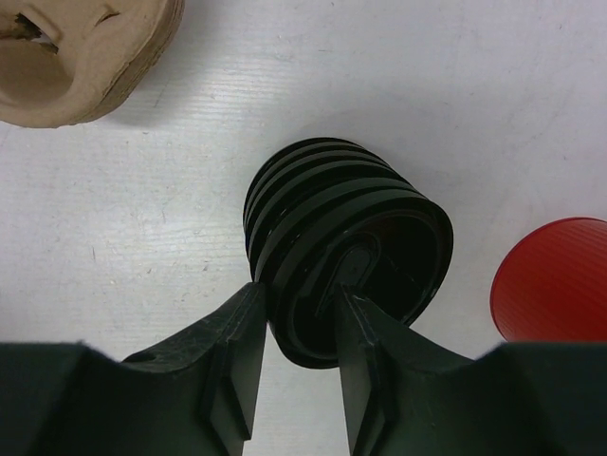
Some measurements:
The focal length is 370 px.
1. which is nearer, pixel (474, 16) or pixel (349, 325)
Pixel (349, 325), it seems.
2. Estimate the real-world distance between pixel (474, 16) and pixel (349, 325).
Estimated: 200 mm.
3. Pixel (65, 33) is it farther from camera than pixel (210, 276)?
No.
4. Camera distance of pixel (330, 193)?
Maybe 146 mm.
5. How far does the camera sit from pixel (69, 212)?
229 mm.
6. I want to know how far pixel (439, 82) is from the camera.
Approximately 217 mm.
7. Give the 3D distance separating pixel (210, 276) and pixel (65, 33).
About 153 mm.
